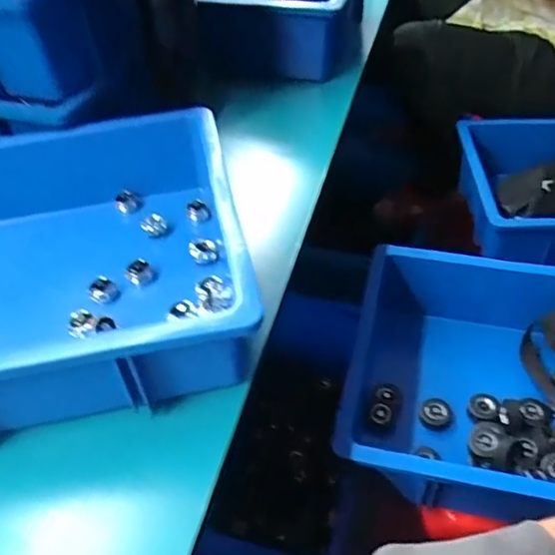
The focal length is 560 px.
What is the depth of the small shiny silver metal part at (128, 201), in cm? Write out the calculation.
Endpoints: (114, 201), (142, 201)
Actual size ≈ 3.0 cm
Size in pixels = 142 − 114 = 28 px
Distance from the camera = focal length × actual size ÷ size in pixels = 560 × 3.0 ÷ 28 = 60.0 cm
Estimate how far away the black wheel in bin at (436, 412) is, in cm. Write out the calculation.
Endpoints: (418, 417), (453, 417)
Actual size ≈ 4.1 cm
Size in pixels = 453 − 418 = 35 px
Distance from the camera = focal length × actual size ÷ size in pixels = 560 × 4.1 ÷ 35 = 65.6 cm
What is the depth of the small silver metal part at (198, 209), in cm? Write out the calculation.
Endpoints: (186, 211), (210, 211)
Actual size ≈ 2.5 cm
Size in pixels = 210 − 186 = 24 px
Distance from the camera = focal length × actual size ÷ size in pixels = 560 × 2.5 ÷ 24 = 58.3 cm
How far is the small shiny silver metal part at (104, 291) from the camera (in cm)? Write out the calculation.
Endpoints: (88, 291), (120, 291)
Actual size ≈ 2.9 cm
Size in pixels = 120 − 88 = 32 px
Distance from the camera = focal length × actual size ÷ size in pixels = 560 × 2.9 ÷ 32 = 50.8 cm
